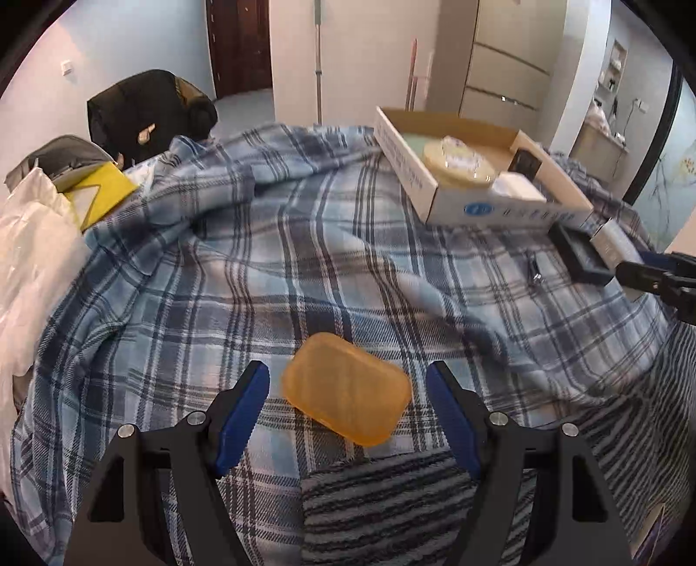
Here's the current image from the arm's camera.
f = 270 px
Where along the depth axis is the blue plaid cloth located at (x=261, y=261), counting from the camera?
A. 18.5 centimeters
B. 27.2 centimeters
A. 18.5 centimeters
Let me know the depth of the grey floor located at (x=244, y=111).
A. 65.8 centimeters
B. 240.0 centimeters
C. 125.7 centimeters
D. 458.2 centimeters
B. 240.0 centimeters
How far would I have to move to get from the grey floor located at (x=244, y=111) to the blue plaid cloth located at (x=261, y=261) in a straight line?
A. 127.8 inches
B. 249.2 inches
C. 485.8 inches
A. 127.8 inches
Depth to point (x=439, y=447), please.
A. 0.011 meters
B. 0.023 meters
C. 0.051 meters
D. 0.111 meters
D. 0.111 meters
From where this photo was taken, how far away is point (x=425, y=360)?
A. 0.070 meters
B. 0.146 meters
B. 0.146 meters
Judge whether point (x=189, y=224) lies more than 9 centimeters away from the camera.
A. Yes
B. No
A. Yes
